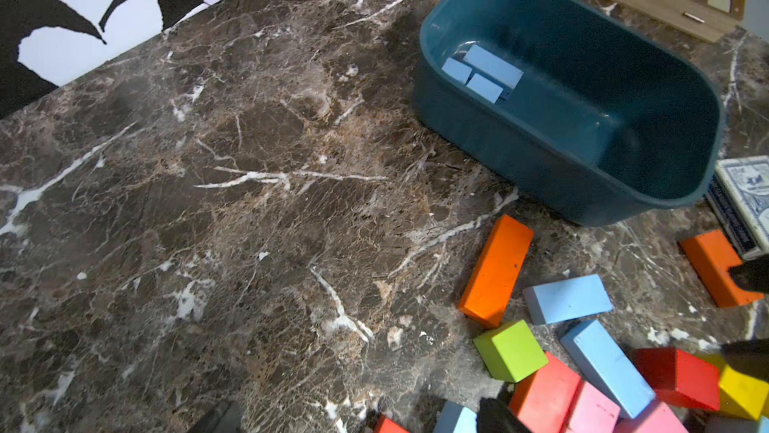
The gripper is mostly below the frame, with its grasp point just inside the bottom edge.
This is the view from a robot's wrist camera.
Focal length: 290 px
The lateral move that lines the hand up with the blue block at pixel (x=609, y=370) is 190 mm right.
Looking down the gripper's axis, the fingertips are behind the red block at pixel (x=683, y=379) by 77 mm.
In the photo, the red block at pixel (x=683, y=379) is found to the right of the gripper.
Looking down the gripper's axis, the fingertips are behind the blue block at pixel (x=609, y=370) by 89 mm.
